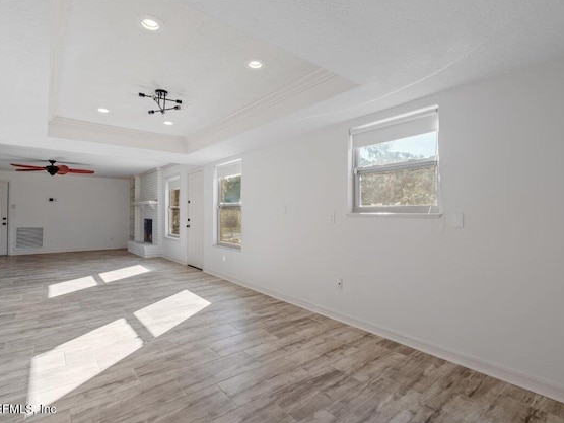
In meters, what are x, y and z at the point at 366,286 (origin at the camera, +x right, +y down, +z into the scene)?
(0.89, 0.79, 3.31)

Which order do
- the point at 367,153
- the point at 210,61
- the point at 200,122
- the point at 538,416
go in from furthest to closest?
the point at 200,122, the point at 367,153, the point at 210,61, the point at 538,416

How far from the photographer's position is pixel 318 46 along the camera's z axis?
2020mm

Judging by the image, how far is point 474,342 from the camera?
99.9 inches

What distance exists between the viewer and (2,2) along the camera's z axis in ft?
4.93

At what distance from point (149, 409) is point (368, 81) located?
110 inches

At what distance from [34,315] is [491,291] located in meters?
4.70

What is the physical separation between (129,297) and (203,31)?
3.69m

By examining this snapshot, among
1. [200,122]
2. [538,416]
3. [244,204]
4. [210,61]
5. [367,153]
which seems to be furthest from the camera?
[244,204]

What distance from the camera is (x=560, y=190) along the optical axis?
2.17 metres

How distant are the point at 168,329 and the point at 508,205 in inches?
128

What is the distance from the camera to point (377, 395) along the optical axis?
2.13 metres

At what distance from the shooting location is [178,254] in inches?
296

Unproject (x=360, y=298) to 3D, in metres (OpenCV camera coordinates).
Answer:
(0.84, 0.94, 3.37)

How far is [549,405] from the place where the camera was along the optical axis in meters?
2.09

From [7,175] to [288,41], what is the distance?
1034 cm

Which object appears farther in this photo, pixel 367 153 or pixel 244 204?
pixel 244 204

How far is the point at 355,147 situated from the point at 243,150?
2106 mm

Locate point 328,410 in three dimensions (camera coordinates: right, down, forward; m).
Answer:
(0.28, 1.24, 1.95)

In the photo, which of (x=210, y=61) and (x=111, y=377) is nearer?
(x=111, y=377)

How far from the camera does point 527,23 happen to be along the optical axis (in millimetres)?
1794

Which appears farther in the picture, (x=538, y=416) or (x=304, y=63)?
(x=304, y=63)

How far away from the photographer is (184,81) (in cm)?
309
